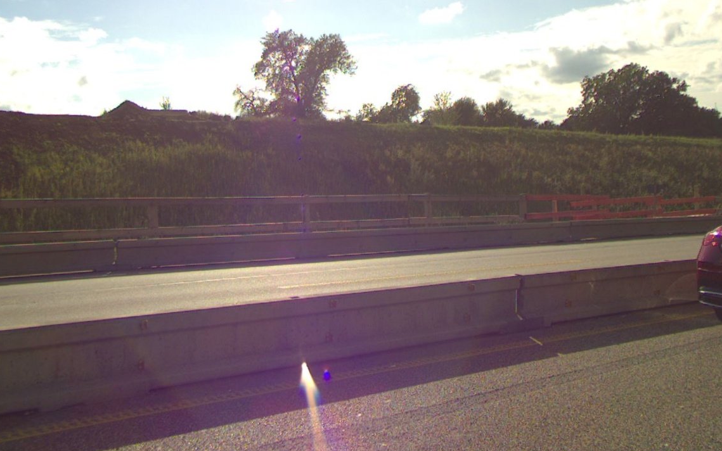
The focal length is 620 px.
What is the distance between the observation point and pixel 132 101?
5133 centimetres

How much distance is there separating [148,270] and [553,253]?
7.58 metres

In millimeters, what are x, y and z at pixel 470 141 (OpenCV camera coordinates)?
(11502, -8676, 67277)

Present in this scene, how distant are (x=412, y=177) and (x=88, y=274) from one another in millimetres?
47485

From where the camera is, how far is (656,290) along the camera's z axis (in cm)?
564

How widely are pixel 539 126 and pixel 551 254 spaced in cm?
7014

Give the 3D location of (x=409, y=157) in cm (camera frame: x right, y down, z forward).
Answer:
(425, -598, 5702)

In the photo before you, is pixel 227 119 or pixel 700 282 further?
pixel 227 119

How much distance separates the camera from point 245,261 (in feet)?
37.1

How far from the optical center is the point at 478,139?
68.8 metres

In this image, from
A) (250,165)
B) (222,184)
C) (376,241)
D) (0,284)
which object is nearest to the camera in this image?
(0,284)

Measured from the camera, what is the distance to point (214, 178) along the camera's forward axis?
45.2 m

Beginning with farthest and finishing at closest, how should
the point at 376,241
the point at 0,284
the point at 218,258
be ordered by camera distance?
the point at 376,241 > the point at 218,258 > the point at 0,284

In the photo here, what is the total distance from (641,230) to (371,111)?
57.9 meters

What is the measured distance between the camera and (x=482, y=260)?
11.2m

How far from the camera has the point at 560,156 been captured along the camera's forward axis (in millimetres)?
72610

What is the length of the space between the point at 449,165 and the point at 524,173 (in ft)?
29.8

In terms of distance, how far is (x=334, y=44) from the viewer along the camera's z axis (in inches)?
2878

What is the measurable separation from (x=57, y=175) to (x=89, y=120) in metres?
9.01

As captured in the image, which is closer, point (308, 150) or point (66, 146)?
point (66, 146)

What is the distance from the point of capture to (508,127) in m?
75.0

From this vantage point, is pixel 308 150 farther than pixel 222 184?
Yes

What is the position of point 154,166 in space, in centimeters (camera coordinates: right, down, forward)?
(-1497, -411, 4389)
